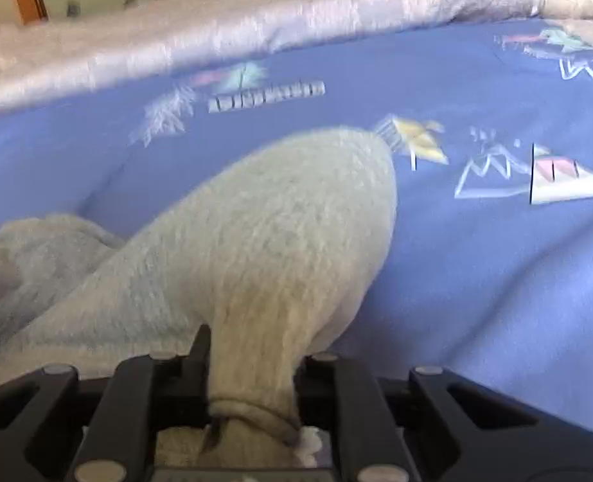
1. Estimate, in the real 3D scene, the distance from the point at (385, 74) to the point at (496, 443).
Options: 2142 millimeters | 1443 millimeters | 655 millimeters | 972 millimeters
655 millimeters
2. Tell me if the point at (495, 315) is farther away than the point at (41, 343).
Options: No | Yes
Yes
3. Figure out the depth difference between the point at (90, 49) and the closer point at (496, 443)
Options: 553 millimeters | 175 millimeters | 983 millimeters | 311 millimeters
983 millimeters
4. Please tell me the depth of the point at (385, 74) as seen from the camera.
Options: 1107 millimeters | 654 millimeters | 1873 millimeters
654 millimeters
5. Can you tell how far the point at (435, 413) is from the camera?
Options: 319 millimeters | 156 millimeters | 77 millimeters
77 millimeters
